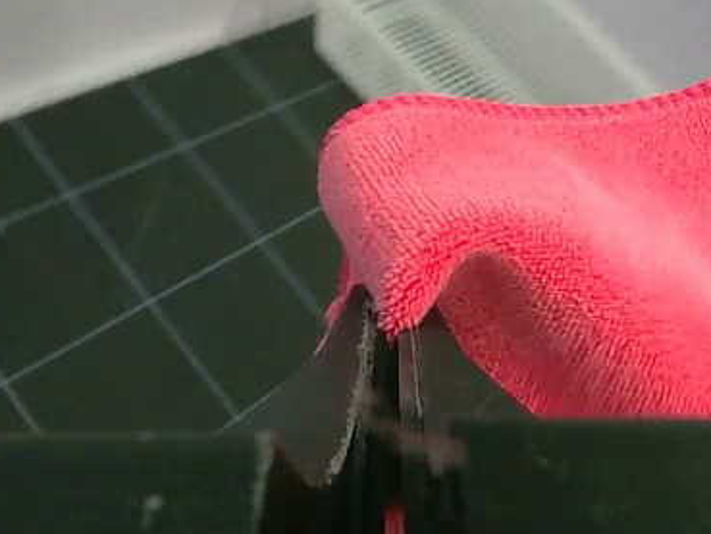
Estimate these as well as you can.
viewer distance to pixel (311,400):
3.7 in.
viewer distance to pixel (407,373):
4.1 in.
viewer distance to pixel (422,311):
4.9 in.
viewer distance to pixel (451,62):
32.7 in.
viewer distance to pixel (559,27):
31.2 in.
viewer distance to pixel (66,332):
21.2 in.
